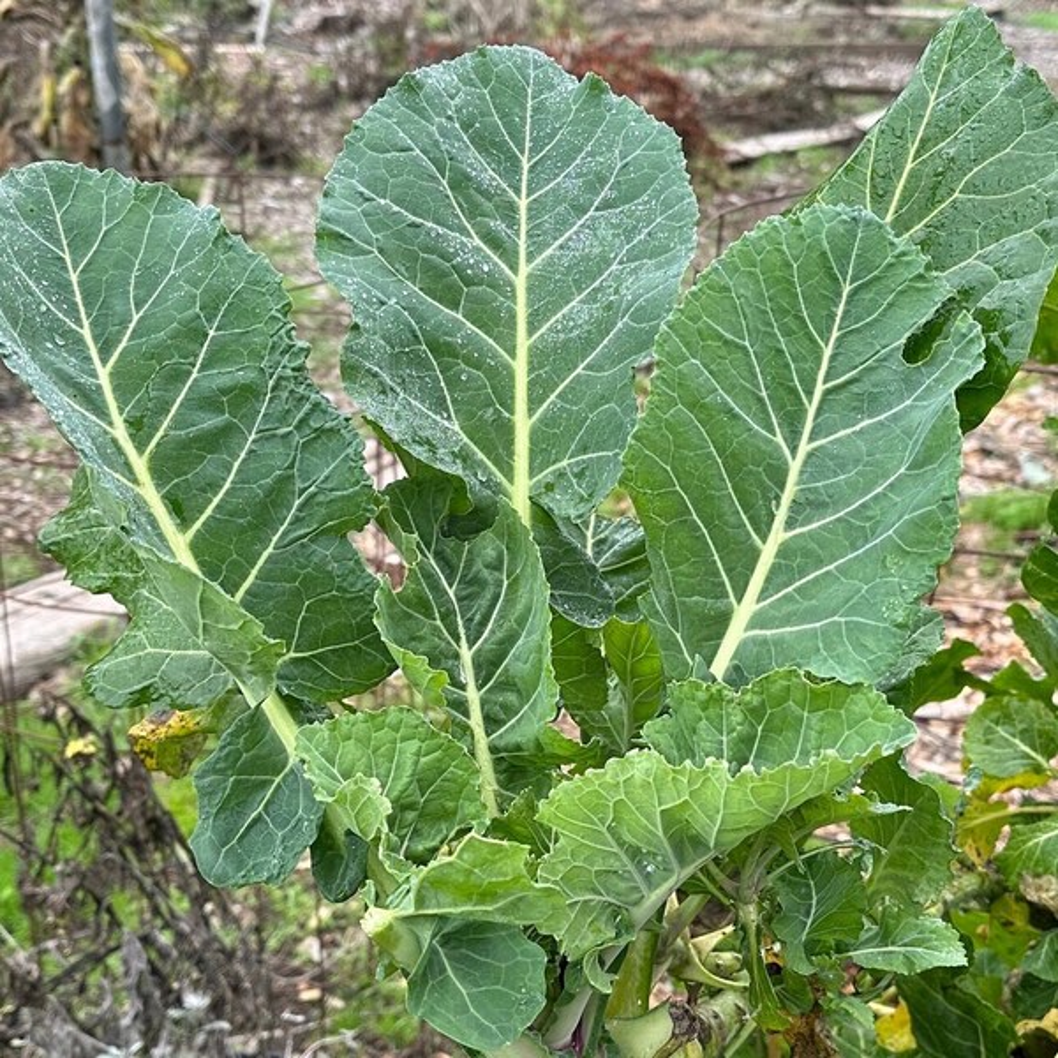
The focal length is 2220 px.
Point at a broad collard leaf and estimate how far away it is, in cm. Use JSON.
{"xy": [799, 454], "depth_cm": 118.3}
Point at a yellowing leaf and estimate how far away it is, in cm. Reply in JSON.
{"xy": [170, 741], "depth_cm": 133.9}
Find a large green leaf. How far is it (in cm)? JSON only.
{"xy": [505, 270], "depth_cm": 127.5}
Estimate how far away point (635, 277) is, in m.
1.254
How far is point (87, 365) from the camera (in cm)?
120.0
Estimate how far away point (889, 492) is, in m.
1.156
